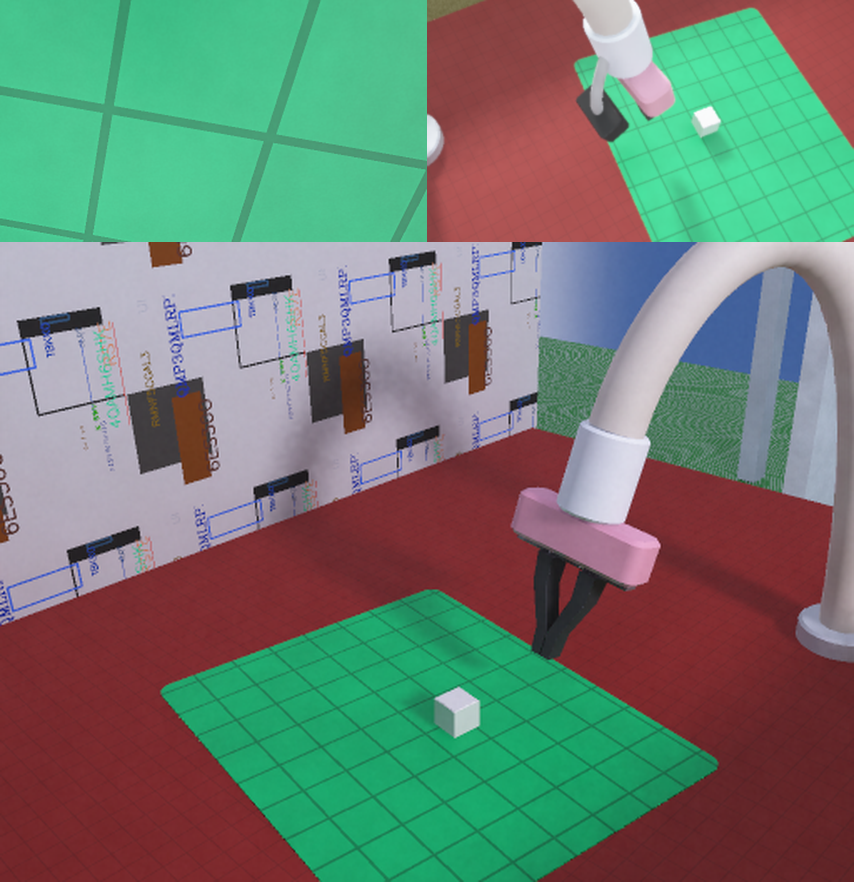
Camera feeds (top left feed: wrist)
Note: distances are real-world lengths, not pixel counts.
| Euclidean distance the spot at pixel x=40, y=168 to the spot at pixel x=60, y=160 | 0.7 cm |
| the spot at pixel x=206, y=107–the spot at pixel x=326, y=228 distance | 5.1 cm |
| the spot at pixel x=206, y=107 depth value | 15.1 cm |
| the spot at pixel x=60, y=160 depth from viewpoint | 15.6 cm |
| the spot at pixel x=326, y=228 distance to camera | 17.0 cm |
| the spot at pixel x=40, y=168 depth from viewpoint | 15.6 cm |
